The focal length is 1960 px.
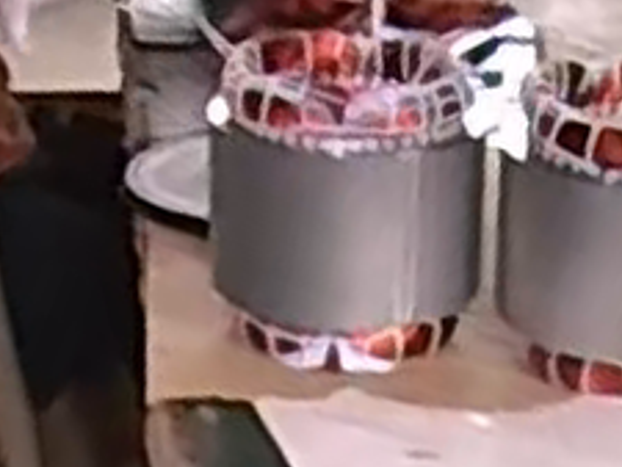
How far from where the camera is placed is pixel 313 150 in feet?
3.632

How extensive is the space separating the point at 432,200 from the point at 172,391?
181 mm

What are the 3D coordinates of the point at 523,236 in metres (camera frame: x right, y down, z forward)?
(0.122, 0.002, 1.121)

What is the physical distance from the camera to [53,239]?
228.1 cm

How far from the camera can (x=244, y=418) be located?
1.070m

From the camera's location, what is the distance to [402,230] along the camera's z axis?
3.632 feet

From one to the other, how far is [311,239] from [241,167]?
0.057m

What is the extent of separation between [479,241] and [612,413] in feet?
0.445

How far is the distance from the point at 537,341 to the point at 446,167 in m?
0.111

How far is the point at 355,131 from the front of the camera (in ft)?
3.549

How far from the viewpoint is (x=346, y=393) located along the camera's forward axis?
111.1 cm

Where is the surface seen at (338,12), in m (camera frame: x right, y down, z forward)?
(0.027, -0.219, 1.942)

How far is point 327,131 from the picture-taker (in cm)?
108.9

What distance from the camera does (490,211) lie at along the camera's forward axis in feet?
3.742

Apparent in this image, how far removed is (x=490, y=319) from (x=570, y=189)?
124 millimetres

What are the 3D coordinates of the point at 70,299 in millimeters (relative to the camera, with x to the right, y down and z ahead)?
(-275, 76, 2276)

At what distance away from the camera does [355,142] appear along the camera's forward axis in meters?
1.091

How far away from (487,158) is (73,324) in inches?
47.53
